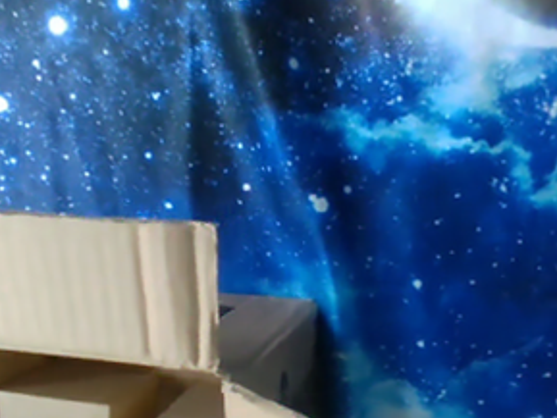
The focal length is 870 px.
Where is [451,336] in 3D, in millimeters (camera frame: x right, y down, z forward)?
(83, 61, 414)

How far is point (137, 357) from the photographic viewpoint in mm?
299

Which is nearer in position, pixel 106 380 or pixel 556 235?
pixel 556 235

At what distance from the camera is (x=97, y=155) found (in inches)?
17.85

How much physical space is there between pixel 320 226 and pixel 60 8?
174 millimetres

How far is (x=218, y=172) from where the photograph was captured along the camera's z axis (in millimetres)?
437

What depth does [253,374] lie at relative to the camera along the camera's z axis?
1.051 ft

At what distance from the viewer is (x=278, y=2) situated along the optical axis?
422 millimetres

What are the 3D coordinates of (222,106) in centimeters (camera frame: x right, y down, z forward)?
(-2.8, -5.0, 43.4)

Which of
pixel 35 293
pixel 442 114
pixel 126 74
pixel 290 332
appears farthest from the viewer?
pixel 126 74

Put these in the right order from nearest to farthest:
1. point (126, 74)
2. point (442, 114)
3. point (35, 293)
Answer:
point (35, 293) < point (442, 114) < point (126, 74)

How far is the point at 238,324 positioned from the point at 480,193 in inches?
5.15

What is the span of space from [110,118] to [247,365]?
182 mm

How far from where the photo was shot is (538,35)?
39.5 centimetres

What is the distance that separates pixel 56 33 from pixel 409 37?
0.593 feet

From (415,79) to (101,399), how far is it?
20.8 centimetres

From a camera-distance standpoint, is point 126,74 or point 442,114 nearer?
point 442,114

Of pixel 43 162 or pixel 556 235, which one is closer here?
pixel 556 235

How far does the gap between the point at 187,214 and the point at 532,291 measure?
17.3cm

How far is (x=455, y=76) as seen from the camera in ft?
1.329

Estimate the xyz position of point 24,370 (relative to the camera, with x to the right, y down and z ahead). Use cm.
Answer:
(-12.3, 7.9, 42.4)

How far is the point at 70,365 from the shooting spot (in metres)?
0.443

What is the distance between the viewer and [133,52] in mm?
444
